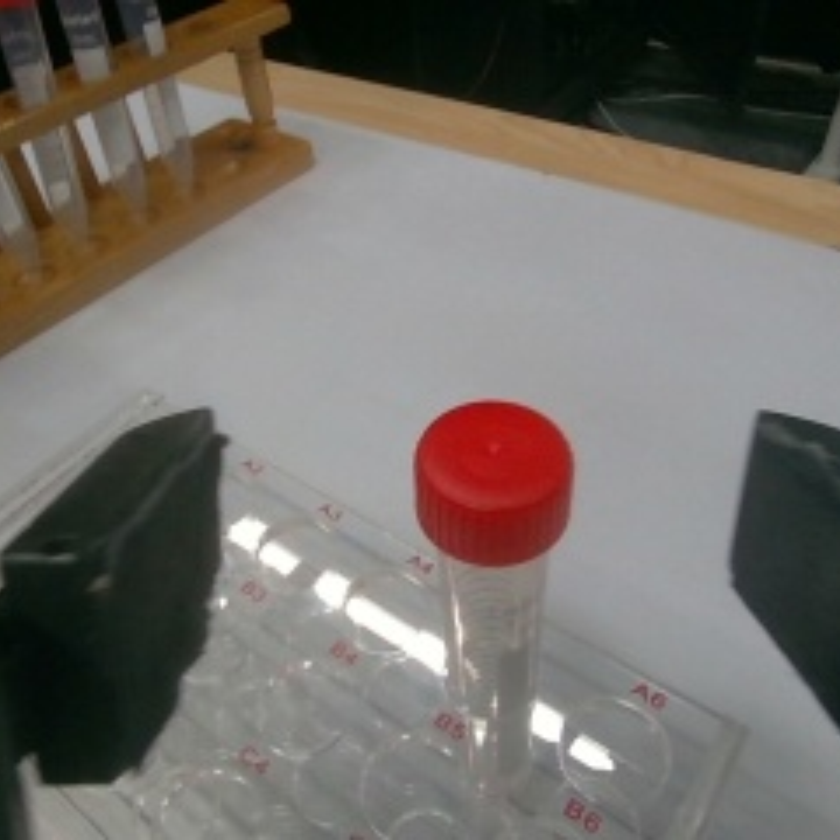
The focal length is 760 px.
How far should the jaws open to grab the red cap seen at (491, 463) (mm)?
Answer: Edge to edge, the red cap seen at (491, 463) spans 19 mm.
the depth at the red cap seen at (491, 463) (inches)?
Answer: The red cap seen at (491, 463) lies at roughly 3.8 in from the camera.
